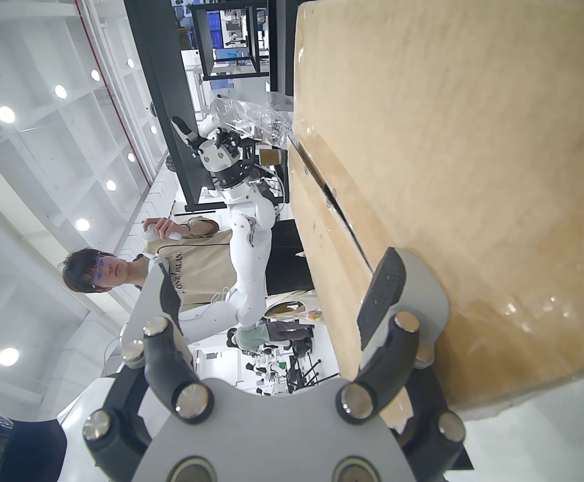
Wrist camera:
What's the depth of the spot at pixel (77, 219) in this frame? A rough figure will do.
~149 inches.

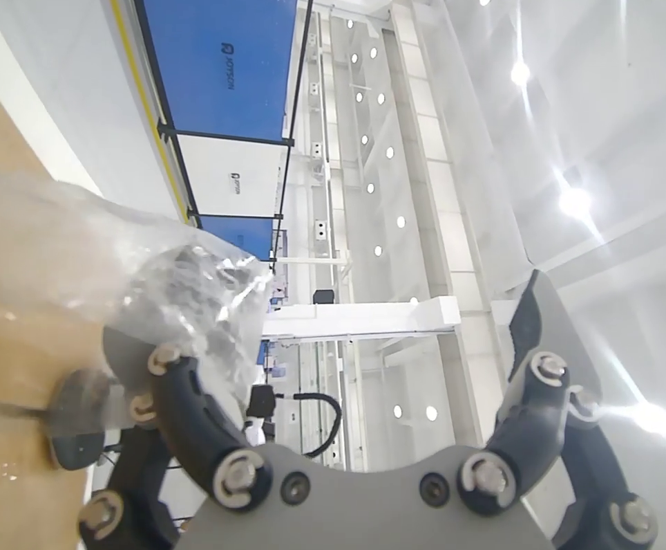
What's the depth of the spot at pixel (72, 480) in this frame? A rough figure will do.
~9 inches.

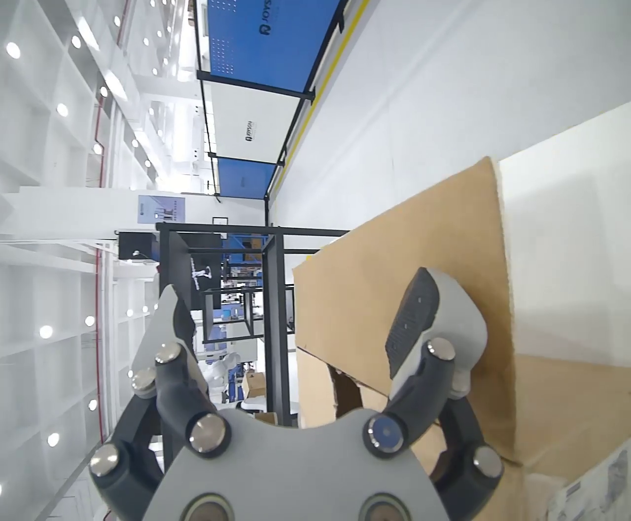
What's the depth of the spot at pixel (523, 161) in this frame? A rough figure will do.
~8 inches.

